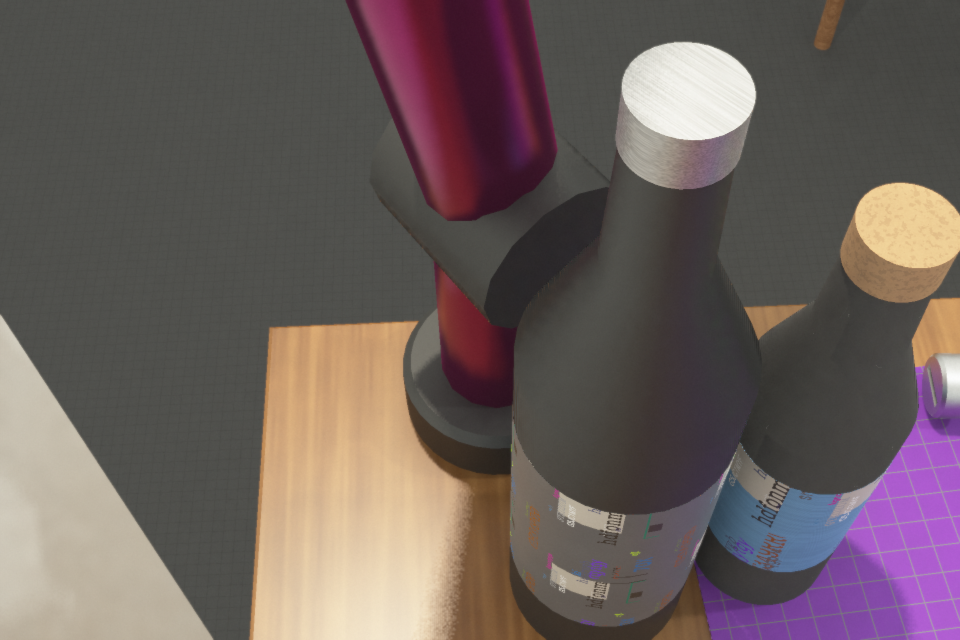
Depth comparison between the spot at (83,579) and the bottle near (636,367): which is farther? the spot at (83,579)
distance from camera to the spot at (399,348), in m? 0.581 m
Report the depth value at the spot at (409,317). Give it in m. 1.717 m
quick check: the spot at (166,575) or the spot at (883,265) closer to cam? the spot at (883,265)
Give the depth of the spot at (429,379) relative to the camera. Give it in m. 0.531 m
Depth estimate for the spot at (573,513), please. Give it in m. 0.382 m
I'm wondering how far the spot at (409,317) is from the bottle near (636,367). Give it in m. 1.403 m
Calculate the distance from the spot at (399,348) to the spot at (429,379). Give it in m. 0.054 m
